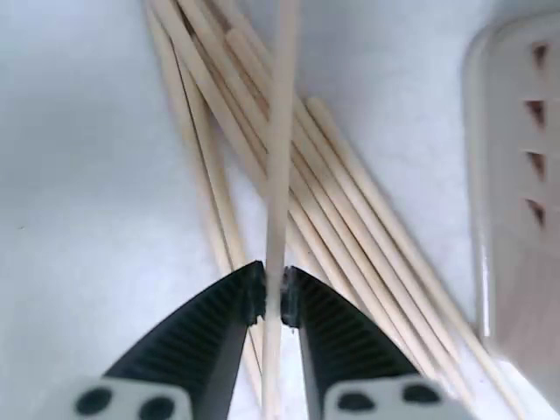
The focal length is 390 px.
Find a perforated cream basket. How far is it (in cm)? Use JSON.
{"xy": [516, 175], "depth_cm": 13.7}
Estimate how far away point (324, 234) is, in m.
0.157
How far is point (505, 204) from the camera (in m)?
0.147
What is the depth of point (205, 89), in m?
0.138
